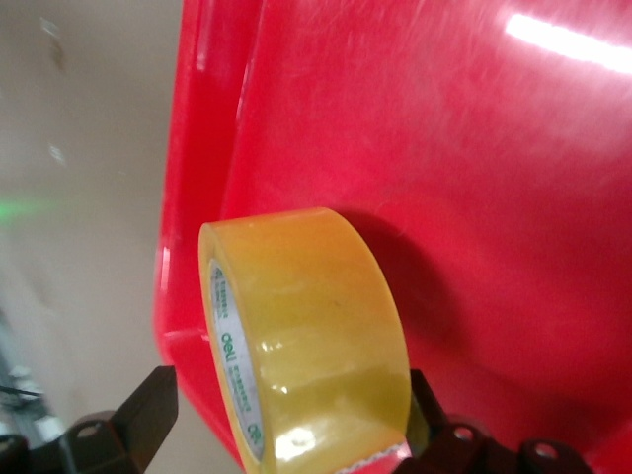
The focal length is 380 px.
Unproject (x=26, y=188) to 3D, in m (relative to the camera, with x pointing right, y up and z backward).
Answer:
(-0.418, 0.072, -0.541)

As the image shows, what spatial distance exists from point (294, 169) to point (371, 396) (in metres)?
0.122

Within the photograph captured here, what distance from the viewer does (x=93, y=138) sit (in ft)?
1.170

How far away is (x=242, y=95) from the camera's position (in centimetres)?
21.0

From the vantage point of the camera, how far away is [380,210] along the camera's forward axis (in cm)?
17.2

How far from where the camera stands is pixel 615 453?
0.434ft

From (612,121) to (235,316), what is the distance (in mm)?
161

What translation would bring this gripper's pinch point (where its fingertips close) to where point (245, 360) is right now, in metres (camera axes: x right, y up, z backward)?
(-0.024, 0.001, -0.019)

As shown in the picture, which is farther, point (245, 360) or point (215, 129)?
point (215, 129)

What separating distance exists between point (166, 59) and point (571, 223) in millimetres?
254

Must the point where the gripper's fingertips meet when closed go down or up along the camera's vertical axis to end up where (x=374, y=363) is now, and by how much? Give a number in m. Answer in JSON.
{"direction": "up", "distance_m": 0.020}

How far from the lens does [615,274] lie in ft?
0.397

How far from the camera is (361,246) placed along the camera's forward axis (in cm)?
13.6

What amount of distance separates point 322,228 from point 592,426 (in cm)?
12.0

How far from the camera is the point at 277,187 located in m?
0.213

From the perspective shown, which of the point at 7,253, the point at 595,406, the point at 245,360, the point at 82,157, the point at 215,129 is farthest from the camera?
the point at 7,253

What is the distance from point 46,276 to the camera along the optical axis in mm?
579

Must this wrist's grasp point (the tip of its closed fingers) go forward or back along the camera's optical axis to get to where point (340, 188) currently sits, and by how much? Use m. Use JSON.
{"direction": "forward", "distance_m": 0.021}

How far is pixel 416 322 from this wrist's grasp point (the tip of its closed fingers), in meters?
0.060

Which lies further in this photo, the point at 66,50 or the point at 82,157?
the point at 82,157

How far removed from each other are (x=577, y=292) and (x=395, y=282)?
71mm

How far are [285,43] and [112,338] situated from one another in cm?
41.0

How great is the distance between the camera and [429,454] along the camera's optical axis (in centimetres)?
9.5

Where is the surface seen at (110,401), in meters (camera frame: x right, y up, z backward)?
(-0.283, -0.222, -0.515)

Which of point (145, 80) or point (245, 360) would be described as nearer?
point (245, 360)

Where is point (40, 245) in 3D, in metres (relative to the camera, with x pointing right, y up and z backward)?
(-0.411, -0.010, -0.560)

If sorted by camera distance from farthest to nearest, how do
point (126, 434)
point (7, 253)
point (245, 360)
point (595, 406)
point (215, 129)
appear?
point (7, 253) → point (215, 129) → point (245, 360) → point (595, 406) → point (126, 434)
